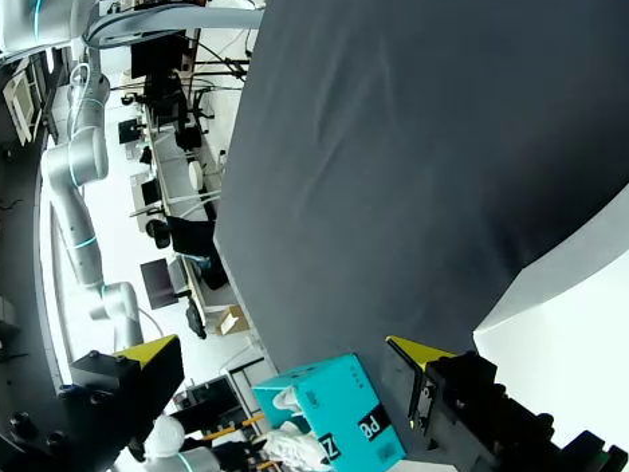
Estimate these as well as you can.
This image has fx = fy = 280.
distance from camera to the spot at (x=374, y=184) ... 40.6 cm
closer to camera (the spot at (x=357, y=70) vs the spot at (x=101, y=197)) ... The spot at (x=357, y=70)
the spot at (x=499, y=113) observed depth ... 22.8 cm
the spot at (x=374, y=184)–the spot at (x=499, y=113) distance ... 21.3 cm
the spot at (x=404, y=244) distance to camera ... 38.9 cm
